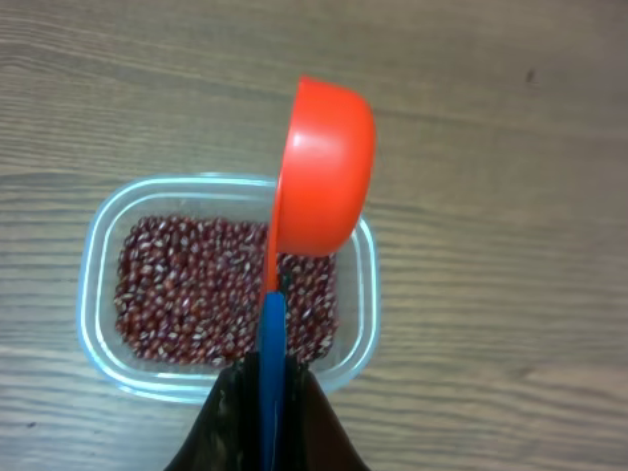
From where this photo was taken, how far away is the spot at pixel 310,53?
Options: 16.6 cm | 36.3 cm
36.3 cm

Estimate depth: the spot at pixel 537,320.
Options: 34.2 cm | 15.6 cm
34.2 cm

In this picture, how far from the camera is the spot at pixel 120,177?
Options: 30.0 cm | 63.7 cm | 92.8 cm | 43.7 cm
30.0 cm

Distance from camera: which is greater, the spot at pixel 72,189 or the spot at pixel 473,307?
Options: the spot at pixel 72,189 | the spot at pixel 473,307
the spot at pixel 473,307

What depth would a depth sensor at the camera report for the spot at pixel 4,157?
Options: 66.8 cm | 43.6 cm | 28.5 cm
28.5 cm

